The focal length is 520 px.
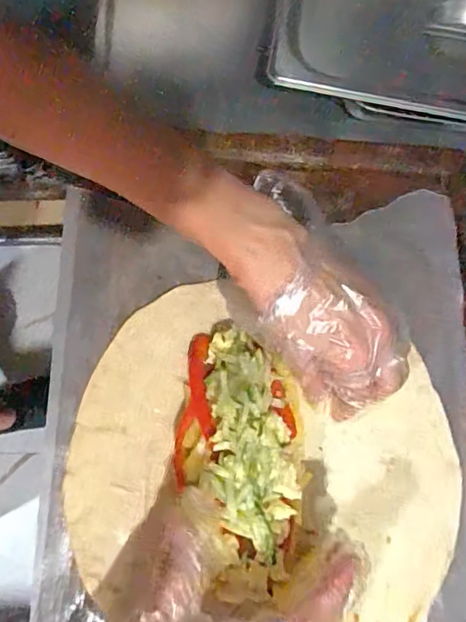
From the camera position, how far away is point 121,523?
0.352 m

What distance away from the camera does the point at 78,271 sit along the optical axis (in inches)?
14.55

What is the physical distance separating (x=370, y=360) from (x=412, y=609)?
0.178 metres

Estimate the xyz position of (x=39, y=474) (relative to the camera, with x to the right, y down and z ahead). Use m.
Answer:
(-0.435, 0.354, 1.171)

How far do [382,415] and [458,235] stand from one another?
0.151 metres

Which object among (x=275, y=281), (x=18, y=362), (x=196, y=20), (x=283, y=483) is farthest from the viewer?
(x=18, y=362)

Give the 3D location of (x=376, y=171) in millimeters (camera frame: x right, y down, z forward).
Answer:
(111, -111, 404)

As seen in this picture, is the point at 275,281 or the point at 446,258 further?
the point at 446,258

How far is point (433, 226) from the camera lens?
0.405 metres

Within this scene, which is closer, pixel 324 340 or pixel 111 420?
pixel 324 340

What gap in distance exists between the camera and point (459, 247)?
406mm

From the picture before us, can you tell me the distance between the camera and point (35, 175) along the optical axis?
3.199ft

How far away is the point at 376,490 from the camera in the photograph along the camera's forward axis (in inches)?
14.72

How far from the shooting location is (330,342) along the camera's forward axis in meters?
0.300

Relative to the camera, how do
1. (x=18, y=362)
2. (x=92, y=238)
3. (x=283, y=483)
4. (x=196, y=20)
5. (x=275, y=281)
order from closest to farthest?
(x=275, y=281) < (x=283, y=483) < (x=92, y=238) < (x=196, y=20) < (x=18, y=362)

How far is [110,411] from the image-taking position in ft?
1.167

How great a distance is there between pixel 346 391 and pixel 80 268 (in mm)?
200

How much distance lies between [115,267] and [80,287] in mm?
29

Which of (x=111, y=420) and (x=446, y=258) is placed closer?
(x=111, y=420)

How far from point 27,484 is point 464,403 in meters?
1.042

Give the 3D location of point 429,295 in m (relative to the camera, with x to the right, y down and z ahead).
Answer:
(0.141, -0.014, 0.391)

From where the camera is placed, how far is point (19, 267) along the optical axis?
1.175m

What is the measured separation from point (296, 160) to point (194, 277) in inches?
4.79
